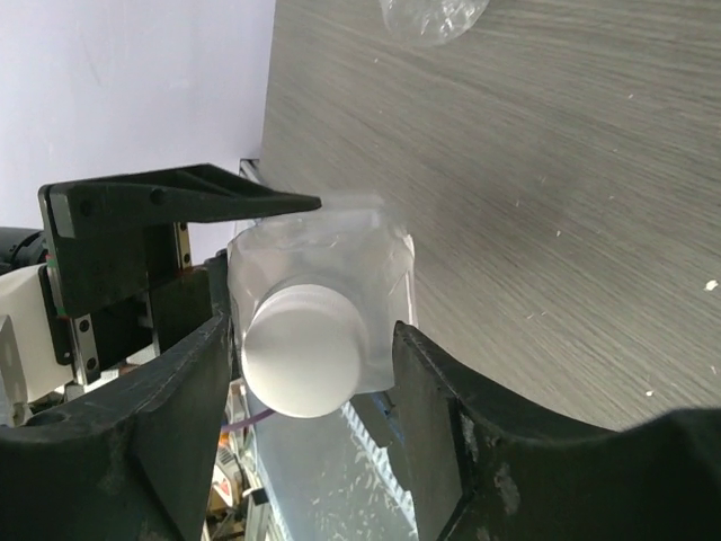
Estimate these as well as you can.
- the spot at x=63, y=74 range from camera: 59 centimeters
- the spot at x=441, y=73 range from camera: 36 centimeters
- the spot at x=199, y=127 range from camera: 71 centimeters
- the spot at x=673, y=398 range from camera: 24 centimeters
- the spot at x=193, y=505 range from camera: 10 centimeters
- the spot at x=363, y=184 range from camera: 47 centimeters
